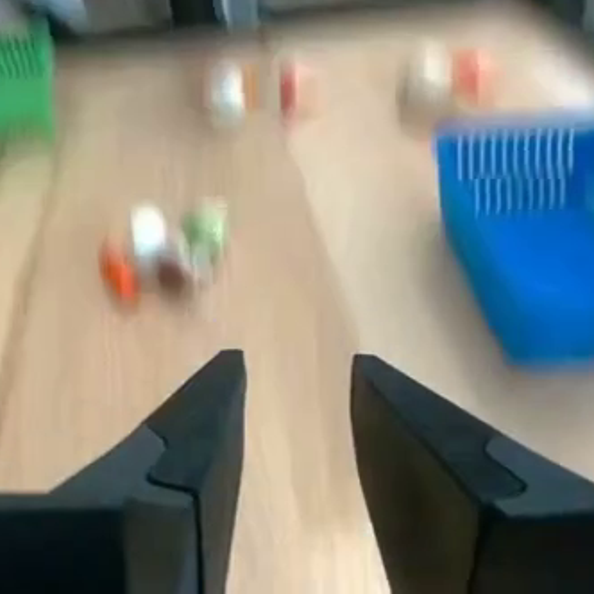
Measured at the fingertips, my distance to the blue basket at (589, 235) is 31.6 cm.
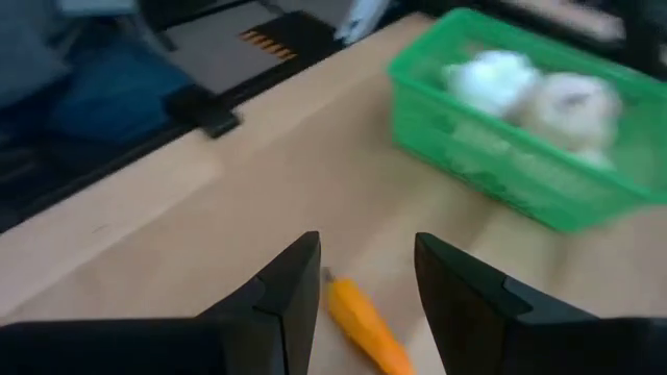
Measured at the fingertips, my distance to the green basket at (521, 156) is 11.7 cm.
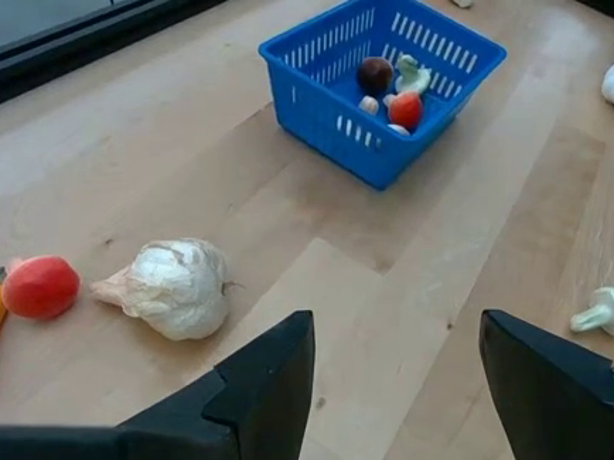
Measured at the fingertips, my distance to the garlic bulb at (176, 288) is 11.4 cm.
